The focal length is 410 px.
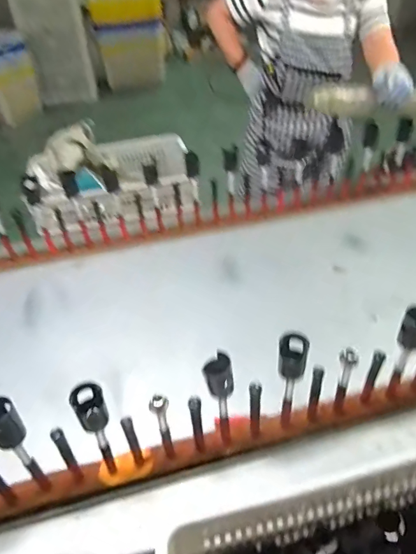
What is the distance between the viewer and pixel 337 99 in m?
1.085

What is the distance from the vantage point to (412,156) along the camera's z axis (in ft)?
4.330

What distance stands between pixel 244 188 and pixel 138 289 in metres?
0.445

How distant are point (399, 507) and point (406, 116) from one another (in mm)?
1010

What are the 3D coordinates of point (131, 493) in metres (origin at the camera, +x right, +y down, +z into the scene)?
(-0.127, 0.358, 0.681)

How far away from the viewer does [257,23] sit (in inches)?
56.10

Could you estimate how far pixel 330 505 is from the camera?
643 millimetres

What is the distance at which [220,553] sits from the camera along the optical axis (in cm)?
65.3

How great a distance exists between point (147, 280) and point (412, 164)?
0.939 metres

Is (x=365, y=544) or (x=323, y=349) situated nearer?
(x=365, y=544)

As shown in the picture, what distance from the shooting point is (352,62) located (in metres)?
1.358

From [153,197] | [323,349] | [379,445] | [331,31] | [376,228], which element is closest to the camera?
[379,445]

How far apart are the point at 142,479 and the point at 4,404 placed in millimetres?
270

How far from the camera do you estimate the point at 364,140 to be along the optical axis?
1234 mm

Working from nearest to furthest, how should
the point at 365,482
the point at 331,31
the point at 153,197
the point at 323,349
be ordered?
the point at 365,482 → the point at 323,349 → the point at 153,197 → the point at 331,31

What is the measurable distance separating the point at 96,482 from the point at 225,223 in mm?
801

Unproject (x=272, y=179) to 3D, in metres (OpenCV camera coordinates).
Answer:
(0.203, -0.307, 1.289)

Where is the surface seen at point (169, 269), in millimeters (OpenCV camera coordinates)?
(-102, -21, 1081)

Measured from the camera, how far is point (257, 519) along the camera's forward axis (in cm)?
62.1

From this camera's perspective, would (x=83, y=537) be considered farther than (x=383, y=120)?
No

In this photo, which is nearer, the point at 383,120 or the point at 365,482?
the point at 365,482

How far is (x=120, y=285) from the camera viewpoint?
1.087 meters

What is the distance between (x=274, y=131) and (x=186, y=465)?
1.232 metres
